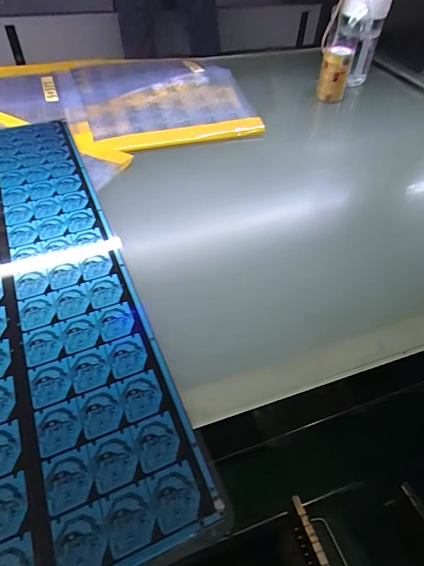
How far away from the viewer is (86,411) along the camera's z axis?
11.69 inches

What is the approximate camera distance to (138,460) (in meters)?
0.28

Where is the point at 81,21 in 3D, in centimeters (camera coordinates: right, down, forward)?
(-47.9, -95.6, 137.4)

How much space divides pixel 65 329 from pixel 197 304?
2.218 ft

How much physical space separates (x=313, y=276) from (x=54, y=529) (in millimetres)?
811

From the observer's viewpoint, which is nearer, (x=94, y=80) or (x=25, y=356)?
(x=25, y=356)

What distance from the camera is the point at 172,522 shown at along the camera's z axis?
0.821 ft

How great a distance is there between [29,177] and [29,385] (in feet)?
1.00

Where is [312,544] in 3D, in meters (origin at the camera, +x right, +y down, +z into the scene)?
(0.176, 0.458, 0.659)

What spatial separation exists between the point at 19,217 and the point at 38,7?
125.0 cm

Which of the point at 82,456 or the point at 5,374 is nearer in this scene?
the point at 82,456

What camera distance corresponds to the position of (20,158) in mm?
523

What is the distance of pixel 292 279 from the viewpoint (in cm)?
95.9

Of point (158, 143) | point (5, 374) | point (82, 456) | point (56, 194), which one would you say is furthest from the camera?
point (158, 143)

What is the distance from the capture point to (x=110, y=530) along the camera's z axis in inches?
9.69

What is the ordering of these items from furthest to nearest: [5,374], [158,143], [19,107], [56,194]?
1. [19,107]
2. [158,143]
3. [56,194]
4. [5,374]

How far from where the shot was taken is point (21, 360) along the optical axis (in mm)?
323

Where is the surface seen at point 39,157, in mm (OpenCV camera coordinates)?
(-243, -177, 530)

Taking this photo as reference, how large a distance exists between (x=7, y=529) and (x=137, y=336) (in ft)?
0.53

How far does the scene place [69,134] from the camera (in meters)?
0.57

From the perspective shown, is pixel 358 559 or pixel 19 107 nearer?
pixel 19 107

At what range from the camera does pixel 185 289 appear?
98.2 centimetres

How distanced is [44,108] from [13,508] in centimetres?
61.5
